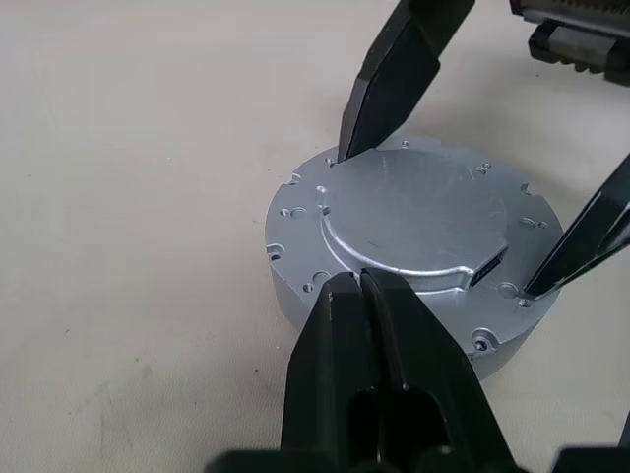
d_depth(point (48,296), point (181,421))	0.03 metres
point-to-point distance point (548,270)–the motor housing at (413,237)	0.04 metres
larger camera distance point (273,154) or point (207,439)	point (273,154)
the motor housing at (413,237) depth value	0.12 metres
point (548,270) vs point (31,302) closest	point (548,270)
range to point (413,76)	0.14 metres
